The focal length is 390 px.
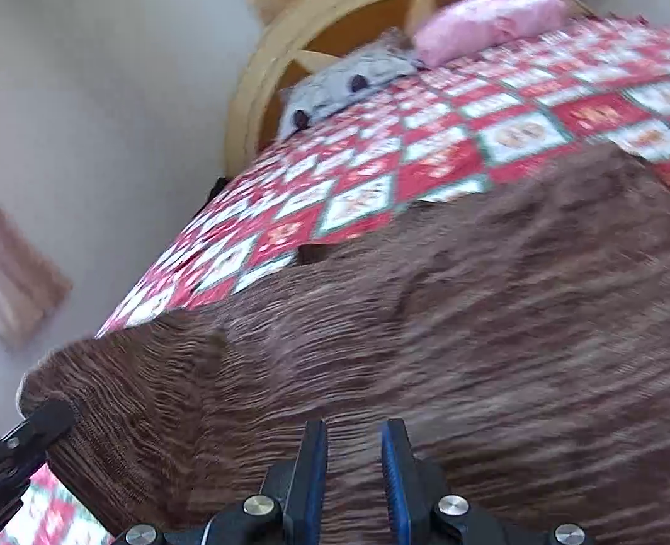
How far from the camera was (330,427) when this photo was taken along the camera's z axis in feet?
0.470

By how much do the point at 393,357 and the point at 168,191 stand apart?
2.186 metres

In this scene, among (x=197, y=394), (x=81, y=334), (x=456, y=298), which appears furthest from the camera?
(x=81, y=334)

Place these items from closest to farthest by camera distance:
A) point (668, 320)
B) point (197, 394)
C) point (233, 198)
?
1. point (668, 320)
2. point (197, 394)
3. point (233, 198)

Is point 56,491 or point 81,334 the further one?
point 81,334

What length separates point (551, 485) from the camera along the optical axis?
3.11 inches

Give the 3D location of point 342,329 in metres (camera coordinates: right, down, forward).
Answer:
(0.004, 0.028, 0.190)

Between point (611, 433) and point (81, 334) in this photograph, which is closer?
point (611, 433)

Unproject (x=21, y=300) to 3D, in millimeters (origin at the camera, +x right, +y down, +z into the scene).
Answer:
(-1193, 50, 1116)

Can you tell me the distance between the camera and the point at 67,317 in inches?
52.29

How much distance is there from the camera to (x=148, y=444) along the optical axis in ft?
0.513

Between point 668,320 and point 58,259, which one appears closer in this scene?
point 668,320

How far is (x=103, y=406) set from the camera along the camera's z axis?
5.99 inches

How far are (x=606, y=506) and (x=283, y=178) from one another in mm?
766

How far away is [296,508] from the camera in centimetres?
6.7

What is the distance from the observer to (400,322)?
17.0 centimetres

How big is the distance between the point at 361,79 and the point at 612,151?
1.249 meters

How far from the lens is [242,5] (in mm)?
1450

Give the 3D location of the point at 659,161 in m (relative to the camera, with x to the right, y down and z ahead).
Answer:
(0.216, -0.087, 0.187)

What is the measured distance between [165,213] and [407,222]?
203.7 centimetres

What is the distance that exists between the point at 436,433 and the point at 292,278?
184 mm

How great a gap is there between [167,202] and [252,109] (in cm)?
76.1

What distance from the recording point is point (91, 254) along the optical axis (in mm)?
1530
